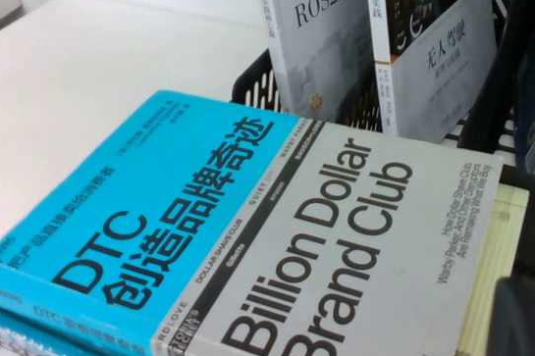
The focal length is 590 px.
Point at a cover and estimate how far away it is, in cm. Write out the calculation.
Position in the image: (243, 243)
Edge pixels: (37, 206), (469, 293)
Apparent size = sqrt((469 - 37)^2 + (293 - 206)^2) = 441 px
Physical size: about 22.7 cm
Depth = focal length * physical size / apparent size = 590 * 22.7 / 441 = 30.4 cm
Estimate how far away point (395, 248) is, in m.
0.285
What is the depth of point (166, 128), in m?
0.376
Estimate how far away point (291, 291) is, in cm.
27.2
